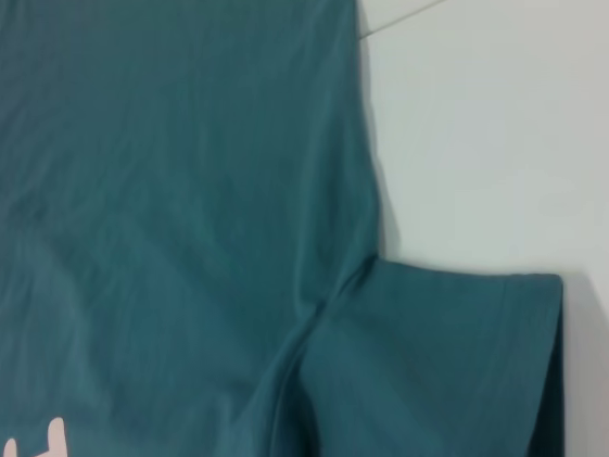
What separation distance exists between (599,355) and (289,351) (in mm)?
123

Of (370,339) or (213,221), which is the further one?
(213,221)

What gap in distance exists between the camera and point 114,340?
0.351m

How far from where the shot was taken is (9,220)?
457mm

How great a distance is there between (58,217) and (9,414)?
0.123m

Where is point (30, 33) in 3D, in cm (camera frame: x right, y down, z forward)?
(-23.0, -16.5, 56.6)

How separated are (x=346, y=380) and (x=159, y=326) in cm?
11.9

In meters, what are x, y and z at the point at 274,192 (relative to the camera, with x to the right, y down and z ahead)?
(-0.016, -0.018, 0.335)

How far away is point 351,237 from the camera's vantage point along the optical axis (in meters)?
0.297

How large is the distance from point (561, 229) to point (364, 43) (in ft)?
0.510

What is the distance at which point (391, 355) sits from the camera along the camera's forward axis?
25.8cm

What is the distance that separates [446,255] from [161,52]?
0.885 feet

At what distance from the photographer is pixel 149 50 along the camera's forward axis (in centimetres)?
45.7

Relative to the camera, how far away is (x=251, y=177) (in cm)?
35.0

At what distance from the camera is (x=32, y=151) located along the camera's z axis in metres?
0.481

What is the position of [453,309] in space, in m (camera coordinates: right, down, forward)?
(0.058, 0.032, 0.257)

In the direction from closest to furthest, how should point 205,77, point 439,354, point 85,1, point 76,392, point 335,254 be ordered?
point 439,354 < point 335,254 < point 76,392 < point 205,77 < point 85,1

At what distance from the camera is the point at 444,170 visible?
28.8 cm

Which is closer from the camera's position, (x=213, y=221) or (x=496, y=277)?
(x=496, y=277)

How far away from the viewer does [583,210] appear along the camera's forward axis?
0.247 m

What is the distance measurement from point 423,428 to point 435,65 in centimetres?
17.2

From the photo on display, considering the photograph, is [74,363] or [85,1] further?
[85,1]

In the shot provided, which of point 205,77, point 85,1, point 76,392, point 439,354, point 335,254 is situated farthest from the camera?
point 85,1
